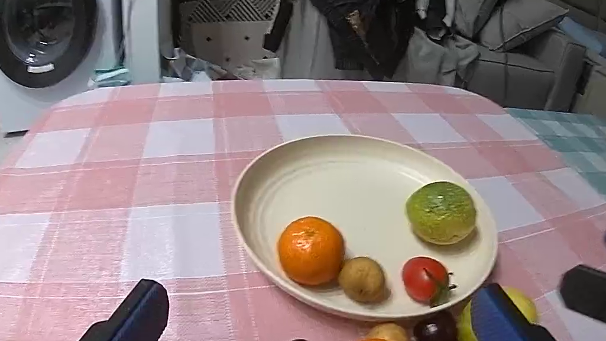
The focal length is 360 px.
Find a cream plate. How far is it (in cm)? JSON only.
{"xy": [356, 182], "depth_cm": 33.2}
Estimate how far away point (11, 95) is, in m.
1.206
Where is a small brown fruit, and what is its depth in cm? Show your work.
Position in the image: (362, 280)
Opposite edges: (340, 284), (384, 277)
Apparent span = sqrt((384 - 340)^2 + (284 - 277)^2) = 45 px
Real span: about 2.8 cm
Distance from the camera = focal length * real span / apparent span = 360 * 2.8 / 45 = 22.4 cm
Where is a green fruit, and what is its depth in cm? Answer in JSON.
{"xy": [441, 211], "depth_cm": 26.8}
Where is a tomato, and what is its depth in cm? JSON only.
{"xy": [424, 277], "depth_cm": 22.8}
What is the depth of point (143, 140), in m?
0.356
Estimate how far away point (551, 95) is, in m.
1.808
